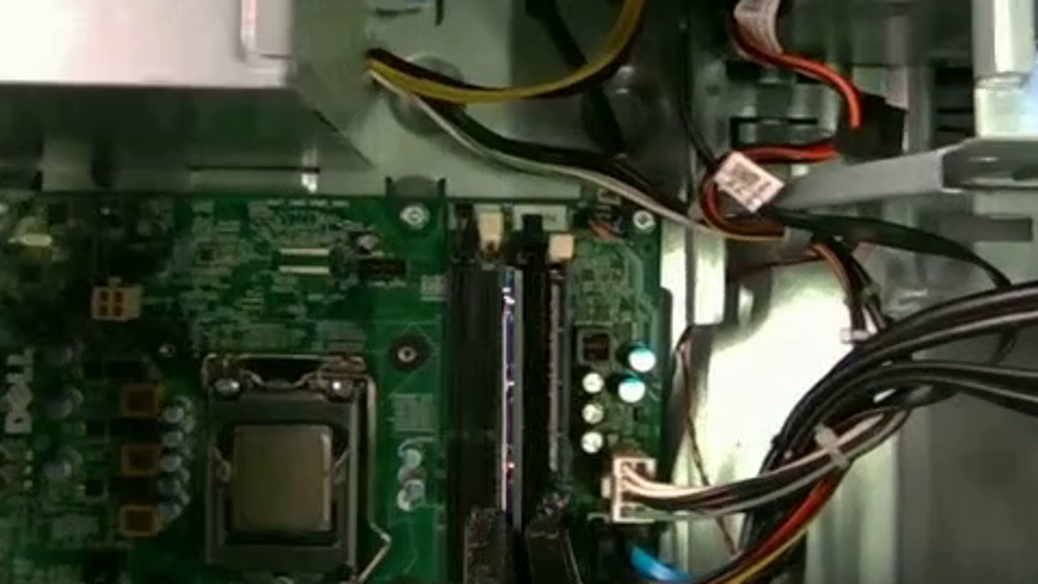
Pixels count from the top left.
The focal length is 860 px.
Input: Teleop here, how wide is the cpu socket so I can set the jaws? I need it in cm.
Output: ~4.8 centimetres
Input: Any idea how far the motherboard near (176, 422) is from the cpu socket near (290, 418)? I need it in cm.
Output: ~3.5 centimetres
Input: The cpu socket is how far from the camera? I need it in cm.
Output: ~26.4 centimetres
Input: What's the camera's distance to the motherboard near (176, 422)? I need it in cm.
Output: ~26.1 centimetres
